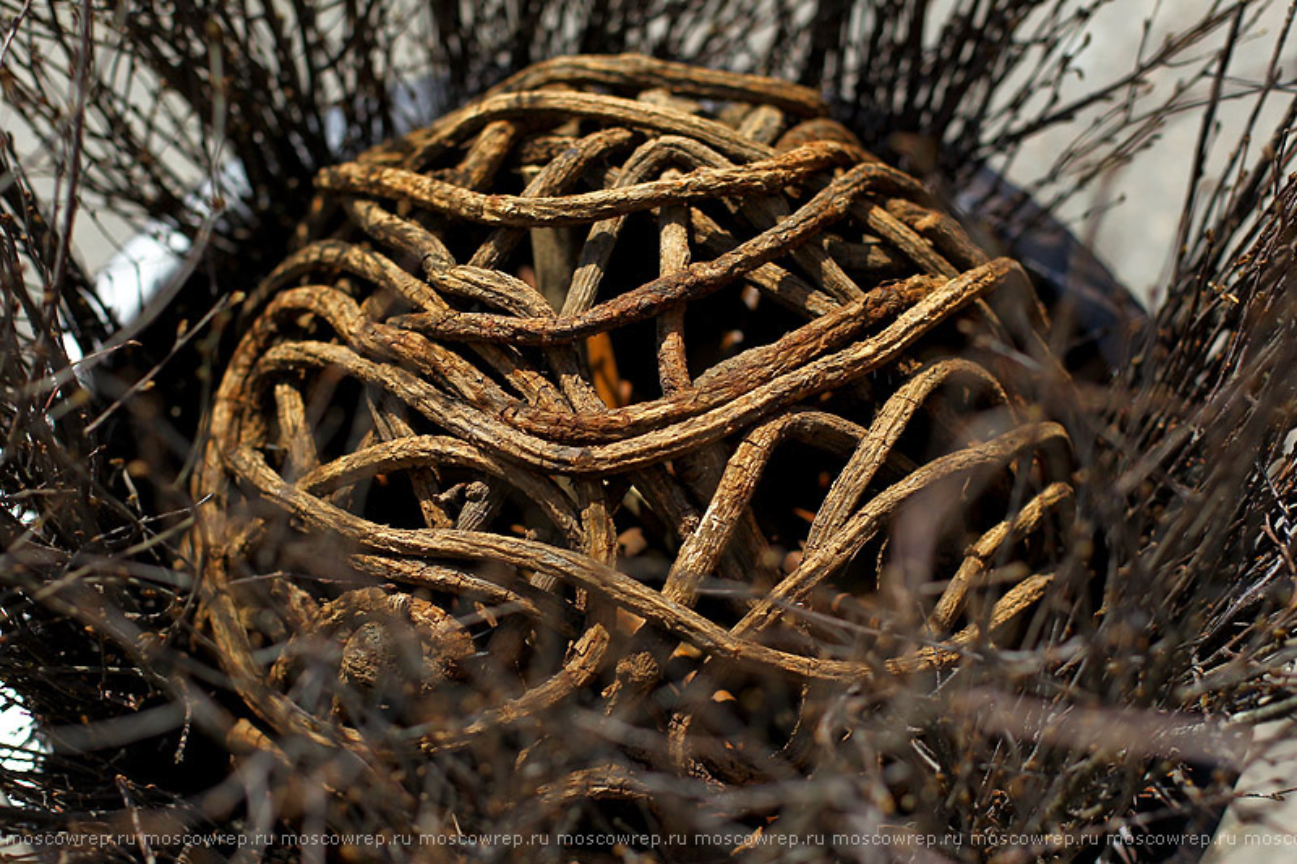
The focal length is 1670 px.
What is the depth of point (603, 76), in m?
0.66
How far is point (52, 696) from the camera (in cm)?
64.6
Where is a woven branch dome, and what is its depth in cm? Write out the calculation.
Pixel: (629, 433)
Edges: (195, 485), (1064, 381)
Size in pixels = √((1064 - 195)² + (485 - 381)²) = 875 px
True size ≈ 31.0 cm
Distance from the camera = focal length × true size / size in pixels = 1670 × 31.0 / 875 = 59.2 cm
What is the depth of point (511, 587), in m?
0.56
